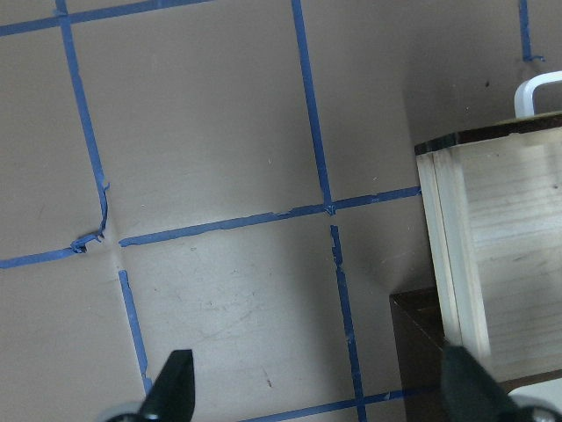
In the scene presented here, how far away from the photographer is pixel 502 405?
0.109 metres

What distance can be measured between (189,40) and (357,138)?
20.8 centimetres

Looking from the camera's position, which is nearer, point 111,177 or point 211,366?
point 111,177

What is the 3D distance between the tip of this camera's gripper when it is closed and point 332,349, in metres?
0.335

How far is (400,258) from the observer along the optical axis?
46.8cm

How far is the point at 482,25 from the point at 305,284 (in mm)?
345

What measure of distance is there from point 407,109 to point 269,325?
11.35 inches

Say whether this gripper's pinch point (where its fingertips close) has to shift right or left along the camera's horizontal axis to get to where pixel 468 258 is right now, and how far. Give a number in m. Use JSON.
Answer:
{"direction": "right", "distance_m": 0.123}

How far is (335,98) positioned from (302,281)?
20.8 centimetres

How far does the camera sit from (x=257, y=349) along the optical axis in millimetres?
472

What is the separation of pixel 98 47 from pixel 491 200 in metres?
0.412

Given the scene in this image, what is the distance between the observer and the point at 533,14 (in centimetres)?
44.3

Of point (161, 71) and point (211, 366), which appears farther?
point (211, 366)

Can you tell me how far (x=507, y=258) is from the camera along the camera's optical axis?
0.349 meters

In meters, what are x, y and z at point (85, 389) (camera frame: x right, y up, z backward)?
(-0.228, -0.204, -0.468)

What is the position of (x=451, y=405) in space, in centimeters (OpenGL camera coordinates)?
(5.7, -6.5, -13.7)

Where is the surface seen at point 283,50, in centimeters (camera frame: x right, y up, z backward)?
(0.0, 17.3, -43.5)

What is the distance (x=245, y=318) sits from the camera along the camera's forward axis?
46.7cm

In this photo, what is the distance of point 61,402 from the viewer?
46.8cm

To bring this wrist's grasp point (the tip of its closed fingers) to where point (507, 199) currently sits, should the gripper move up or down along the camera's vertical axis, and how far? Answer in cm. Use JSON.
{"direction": "up", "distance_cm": 6.9}

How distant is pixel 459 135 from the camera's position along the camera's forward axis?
0.272 meters

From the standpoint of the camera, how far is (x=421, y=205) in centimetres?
46.2

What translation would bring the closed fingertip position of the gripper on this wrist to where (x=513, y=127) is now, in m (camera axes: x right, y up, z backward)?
(0.142, 0.115, -0.113)

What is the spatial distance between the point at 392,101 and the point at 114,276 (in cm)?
36.3
